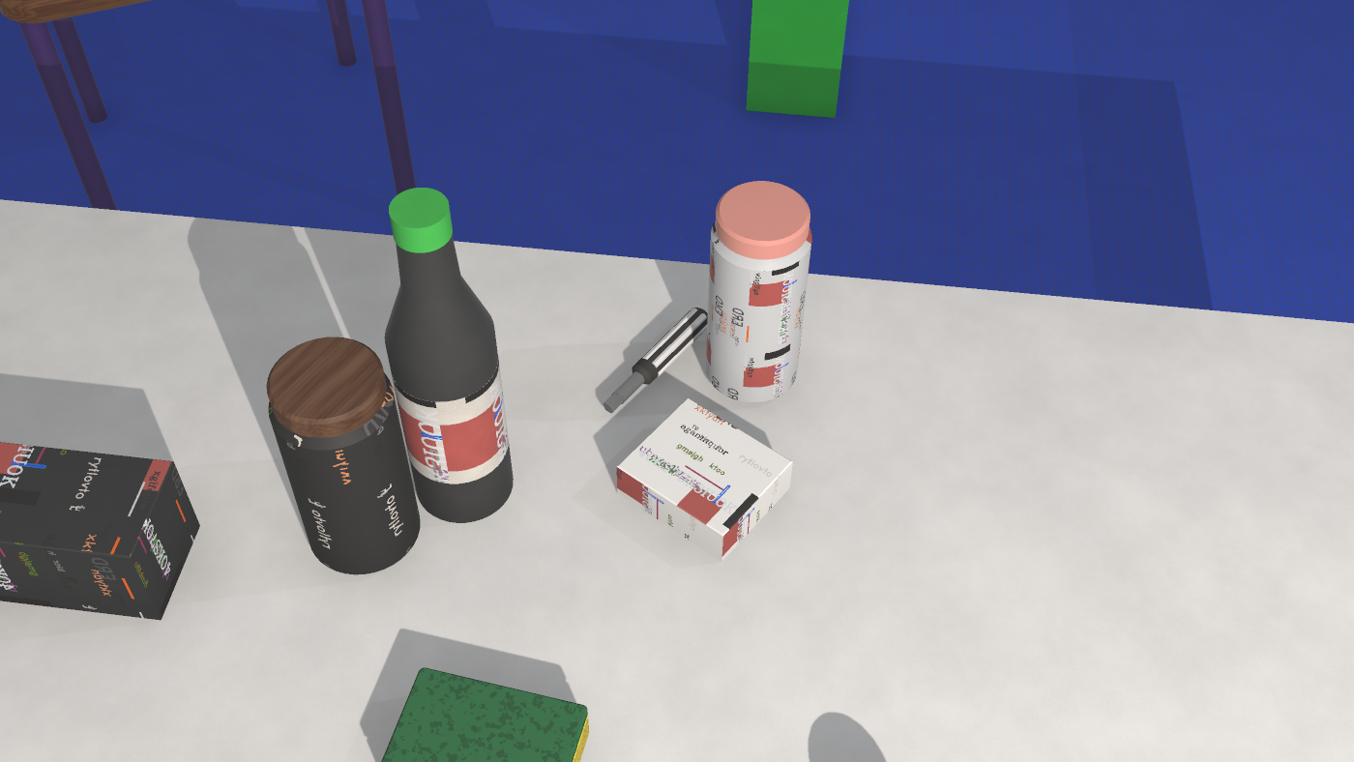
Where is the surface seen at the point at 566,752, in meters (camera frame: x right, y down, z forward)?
(-0.058, 0.193, 0.758)

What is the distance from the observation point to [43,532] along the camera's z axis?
799 millimetres

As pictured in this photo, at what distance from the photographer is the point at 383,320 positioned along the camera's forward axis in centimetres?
99.4

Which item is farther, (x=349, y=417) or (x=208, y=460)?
(x=208, y=460)

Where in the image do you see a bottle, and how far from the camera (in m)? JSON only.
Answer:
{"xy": [445, 368], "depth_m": 0.780}

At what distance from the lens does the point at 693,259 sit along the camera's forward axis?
2005mm

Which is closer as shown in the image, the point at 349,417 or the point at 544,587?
the point at 349,417

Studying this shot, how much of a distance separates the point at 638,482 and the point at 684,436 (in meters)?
0.043

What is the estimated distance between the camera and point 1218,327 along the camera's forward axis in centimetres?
99.8

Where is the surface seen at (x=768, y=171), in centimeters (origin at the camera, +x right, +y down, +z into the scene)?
(13.3, -30.5, 212.4)

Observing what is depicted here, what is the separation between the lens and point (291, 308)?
100.0 cm

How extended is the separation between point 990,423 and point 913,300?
4.55 inches

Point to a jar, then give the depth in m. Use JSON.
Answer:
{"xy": [757, 290], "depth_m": 0.864}

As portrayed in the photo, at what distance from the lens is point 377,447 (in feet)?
2.566

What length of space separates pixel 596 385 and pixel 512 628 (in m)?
0.188

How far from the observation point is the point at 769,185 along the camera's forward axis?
87.0cm

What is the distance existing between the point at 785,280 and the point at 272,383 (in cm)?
29.9

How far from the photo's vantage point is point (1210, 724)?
80.4 centimetres

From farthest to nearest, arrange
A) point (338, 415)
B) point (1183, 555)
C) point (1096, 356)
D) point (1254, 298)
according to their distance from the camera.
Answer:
point (1254, 298), point (1096, 356), point (1183, 555), point (338, 415)
